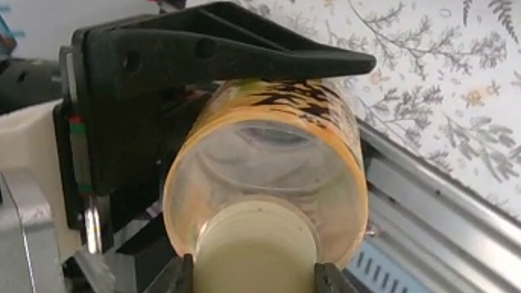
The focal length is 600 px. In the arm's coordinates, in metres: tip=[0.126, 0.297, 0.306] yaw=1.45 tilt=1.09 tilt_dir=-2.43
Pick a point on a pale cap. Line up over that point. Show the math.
Pale cap: pixel (255, 272)
Spot straight below the gripper: (257, 270)
Offset right in the image ~ 0.007 m
Offset up in the image ~ 0.003 m
Image right, in the arm's axes = (cos(yaw), sin(yaw)) = (cos(1.45), sin(1.45)) = (0.121, 0.993)
Image up, in the arm's axes = (-sin(yaw), cos(yaw)) = (-0.993, 0.121)
Move = offset right * image right + offset up * image up = 0.007 * (0.121, 0.993) + 0.003 * (-0.993, 0.121) = (-0.002, 0.007) m
Goal = tip + move = (0.126, 0.297) + (-0.002, 0.007) = (0.124, 0.304) m
Length of the move = sqrt((-0.002)**2 + 0.007**2) = 0.007 m
Already lined up (within 0.02 m)? 0.007 < 0.02, so yes
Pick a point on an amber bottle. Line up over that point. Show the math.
Amber bottle: pixel (269, 158)
Spot straight below the gripper: (257, 270)
Offset right in the image ~ -0.024 m (measured in the arm's xy plane; from this camera angle, the point appears right of the landing spot)
Offset up in the image ~ 0.023 m
Image right, in the arm's axes = (cos(yaw), sin(yaw)) = (cos(1.45), sin(1.45)) = (0.121, 0.993)
Image up, in the arm's axes = (-sin(yaw), cos(yaw)) = (-0.993, 0.121)
Move = offset right * image right + offset up * image up = -0.024 * (0.121, 0.993) + 0.023 * (-0.993, 0.121) = (-0.026, -0.021) m
Goal = tip + move = (0.126, 0.297) + (-0.026, -0.021) = (0.100, 0.276) m
Length of the move = sqrt((-0.026)**2 + (-0.021)**2) = 0.033 m
Already lined up (within 0.02 m)? 0.033 >= 0.02, so no
